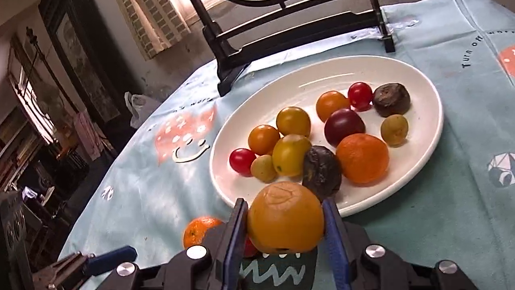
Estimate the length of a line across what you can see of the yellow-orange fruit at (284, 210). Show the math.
Actual size ≈ 3.5 cm
Opposite edges: (284, 180), (286, 253)
Size in pixels = √((286 − 284)² + (253 − 180)²) = 73 px
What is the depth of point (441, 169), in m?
0.179
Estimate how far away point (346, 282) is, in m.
0.069
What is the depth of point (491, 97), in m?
0.191
